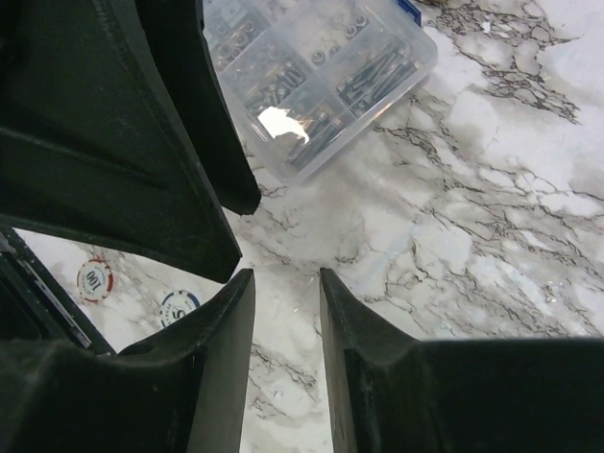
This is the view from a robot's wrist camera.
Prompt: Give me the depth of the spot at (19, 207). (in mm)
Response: approximately 98 mm

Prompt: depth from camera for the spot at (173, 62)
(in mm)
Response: approximately 149 mm

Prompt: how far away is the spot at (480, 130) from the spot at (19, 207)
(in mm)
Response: approximately 269 mm

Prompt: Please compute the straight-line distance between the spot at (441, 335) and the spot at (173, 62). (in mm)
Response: approximately 236 mm

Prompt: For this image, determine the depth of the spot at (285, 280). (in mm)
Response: approximately 299 mm

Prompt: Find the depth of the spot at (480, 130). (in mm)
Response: approximately 265 mm

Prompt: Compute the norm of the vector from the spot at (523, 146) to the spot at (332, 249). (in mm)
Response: approximately 152 mm

